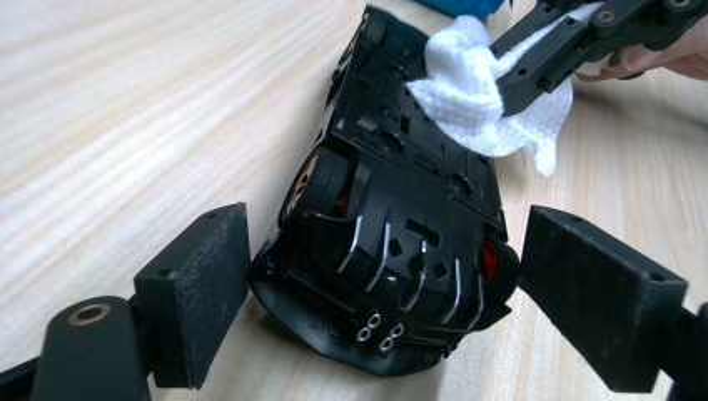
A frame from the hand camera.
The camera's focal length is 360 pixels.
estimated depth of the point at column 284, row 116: 0.16 metres.
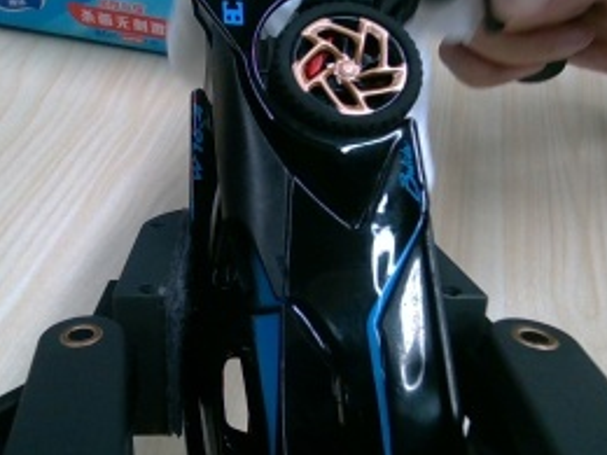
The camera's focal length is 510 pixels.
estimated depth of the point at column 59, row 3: 0.25 metres.
